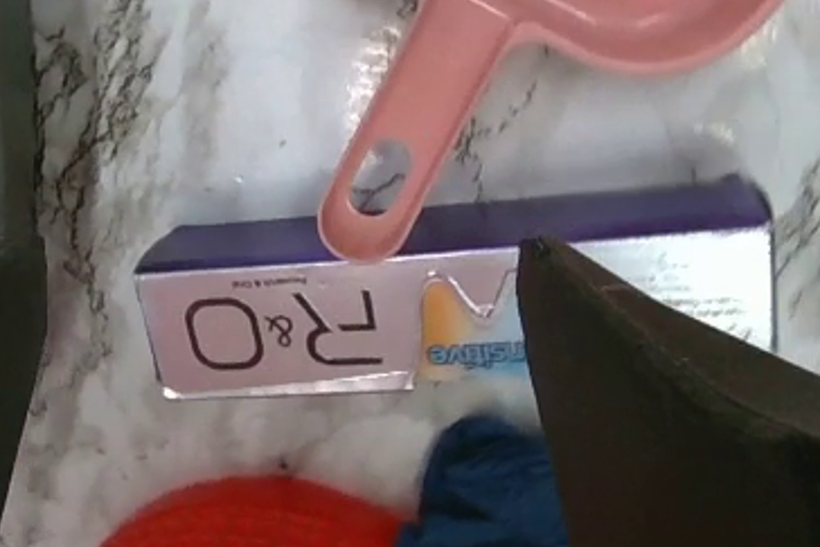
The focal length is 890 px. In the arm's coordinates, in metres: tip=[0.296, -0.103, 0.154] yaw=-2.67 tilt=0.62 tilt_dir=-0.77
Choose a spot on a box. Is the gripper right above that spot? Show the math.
Box: pixel (451, 296)
Where the gripper would land: (384, 108)
Error right in the picture ≈ 0.021 m
Error up in the picture ≈ -0.055 m
Picture right, in the arm's axes = (cos(yaw), sin(yaw)) = (cos(-2.67), sin(-2.67)) = (-0.891, -0.454)
Picture up, in the arm's axes = (-sin(yaw), cos(yaw)) = (0.454, -0.891)
Move = error right × picture right + error up × picture up = 0.021 × (-0.891, -0.454) + (-0.055) × (0.454, -0.891) = (-0.044, 0.039) m
New position = tip + move = (0.296, -0.103) + (-0.044, 0.039) = (0.252, -0.064) m
Length of the move = √((-0.044)² + 0.039²) = 0.059 m
Lined up (within 0.02 m)? 0.059 ≥ 0.02, so no
